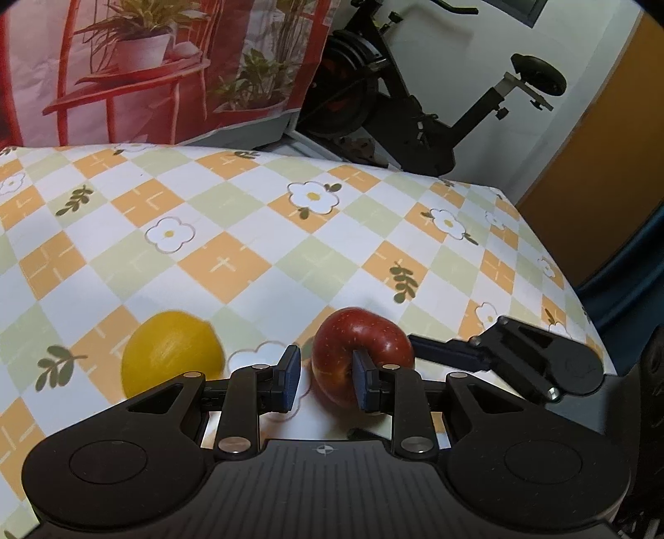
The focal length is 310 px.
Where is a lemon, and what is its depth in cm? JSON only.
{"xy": [174, 343], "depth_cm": 14.0}
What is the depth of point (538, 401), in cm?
13.6
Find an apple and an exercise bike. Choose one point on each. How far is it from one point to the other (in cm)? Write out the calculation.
Apple: at (351, 328), depth ≈ 16.3 cm
Exercise bike: at (344, 100), depth ≈ 110.5 cm
Difference across the image ≈ 75.8 cm
Depth difference = 110.5 − 16.3 = 94.2 cm
Total distance = √(difference across the image² + depth difference²) = √(75.8² + 94.2²) = 120.9 cm
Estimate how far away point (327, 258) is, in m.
0.28
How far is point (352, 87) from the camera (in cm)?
104.3
